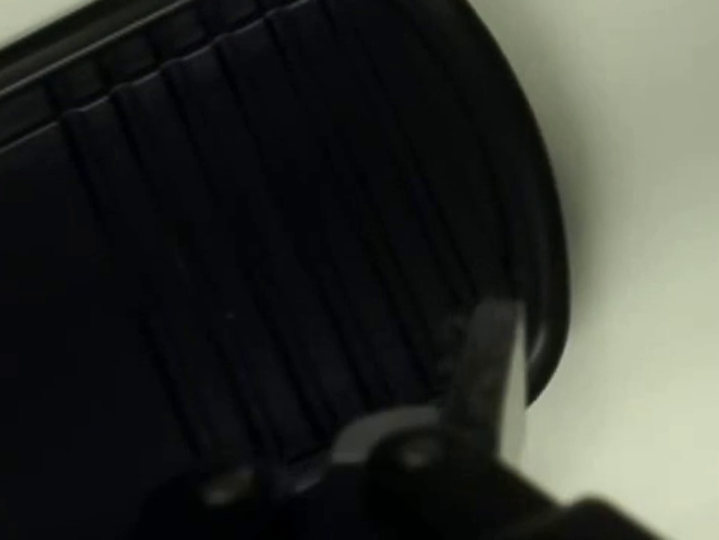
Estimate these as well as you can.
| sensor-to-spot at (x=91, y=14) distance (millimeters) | 331 |
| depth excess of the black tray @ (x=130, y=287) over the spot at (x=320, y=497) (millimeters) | 233 |
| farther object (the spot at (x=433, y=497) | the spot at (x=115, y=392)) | spot at (x=115, y=392) |
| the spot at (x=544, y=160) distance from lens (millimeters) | 289 |
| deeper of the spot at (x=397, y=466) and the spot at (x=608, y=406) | spot at (x=608, y=406) |
